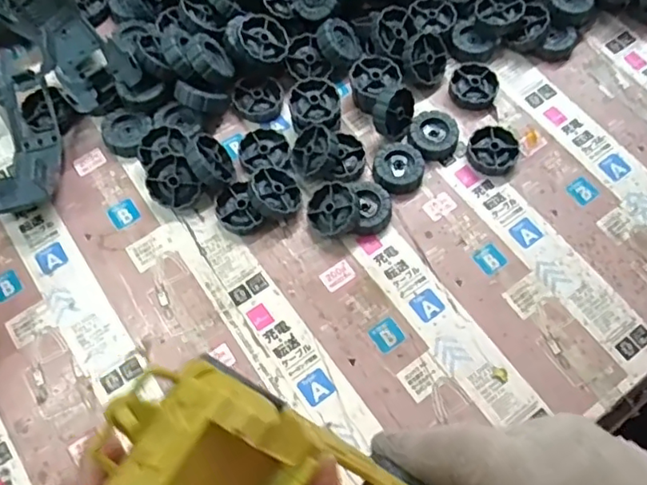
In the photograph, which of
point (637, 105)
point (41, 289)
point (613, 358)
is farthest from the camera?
point (637, 105)

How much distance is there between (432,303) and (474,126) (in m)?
0.157

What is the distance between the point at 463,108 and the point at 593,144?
10.6cm

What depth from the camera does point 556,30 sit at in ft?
1.571

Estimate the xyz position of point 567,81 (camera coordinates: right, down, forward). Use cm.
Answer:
(20.5, -13.4, 47.3)

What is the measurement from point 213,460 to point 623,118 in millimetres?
418

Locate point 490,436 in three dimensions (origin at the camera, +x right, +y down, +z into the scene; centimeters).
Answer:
(7.5, 8.7, 24.5)

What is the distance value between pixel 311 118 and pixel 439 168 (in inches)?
4.18

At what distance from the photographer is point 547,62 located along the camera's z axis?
479 mm

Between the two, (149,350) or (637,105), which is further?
(637,105)

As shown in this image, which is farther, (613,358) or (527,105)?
(527,105)

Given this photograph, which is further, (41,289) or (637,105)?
(637,105)

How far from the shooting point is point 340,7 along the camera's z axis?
472 mm

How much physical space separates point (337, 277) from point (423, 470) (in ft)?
0.571

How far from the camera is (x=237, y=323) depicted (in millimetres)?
392

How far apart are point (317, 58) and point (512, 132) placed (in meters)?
0.168

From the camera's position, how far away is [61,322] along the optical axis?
0.402 m

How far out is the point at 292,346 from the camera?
0.386m

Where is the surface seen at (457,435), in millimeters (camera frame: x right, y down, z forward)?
(61, 88, 250)

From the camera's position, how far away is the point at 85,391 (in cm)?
38.2

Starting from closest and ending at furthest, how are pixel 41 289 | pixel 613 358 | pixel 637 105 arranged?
1. pixel 613 358
2. pixel 41 289
3. pixel 637 105

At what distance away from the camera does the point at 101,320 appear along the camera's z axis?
15.80 inches

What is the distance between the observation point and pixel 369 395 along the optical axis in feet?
1.213
